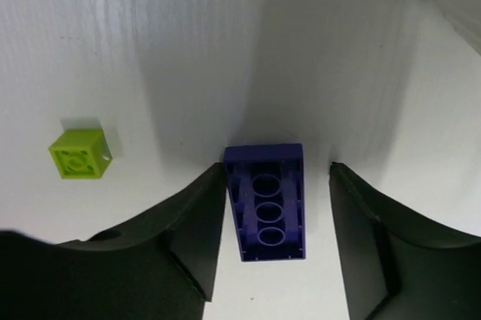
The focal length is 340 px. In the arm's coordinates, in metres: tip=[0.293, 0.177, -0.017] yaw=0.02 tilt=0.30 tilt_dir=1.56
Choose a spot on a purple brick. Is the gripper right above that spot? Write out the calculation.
Purple brick: at (264, 172)
Going straight down, the gripper lands at: (277, 169)
Gap right in the image ≈ -0.005 m
Gap up in the image ≈ 0.007 m
Image right, in the arm's axes = (cos(yaw), sin(yaw)) = (cos(0.02), sin(0.02)) = (1.000, 0.020)
Image up, in the arm's axes = (-sin(yaw), cos(yaw)) = (-0.020, 1.000)
Move = gap right × image right + gap up × image up = -0.005 × (1.000, 0.020) + 0.007 × (-0.020, 1.000) = (-0.005, 0.007) m
Goal = tip + move = (0.293, 0.177) + (-0.005, 0.007) = (0.288, 0.184) m
Length of the move = √((-0.005)² + 0.007²) = 0.009 m
Lined up (within 0.02 m)? 0.009 < 0.02, so yes
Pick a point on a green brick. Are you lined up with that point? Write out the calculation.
Green brick: at (80, 152)
Going straight down, the gripper lands at: (277, 169)
Gap right in the image ≈ -0.077 m
Gap up in the image ≈ 0.016 m
Image right, in the arm's axes = (cos(yaw), sin(yaw)) = (cos(0.02), sin(0.02)) = (1.000, 0.020)
Image up, in the arm's axes = (-sin(yaw), cos(yaw)) = (-0.020, 1.000)
Move = gap right × image right + gap up × image up = -0.077 × (1.000, 0.020) + 0.016 × (-0.020, 1.000) = (-0.077, 0.014) m
Goal = tip + move = (0.293, 0.177) + (-0.077, 0.014) = (0.216, 0.191) m
Length of the move = √((-0.077)² + 0.014²) = 0.078 m
Lined up (within 0.02 m)? 0.078 ≥ 0.02, so no
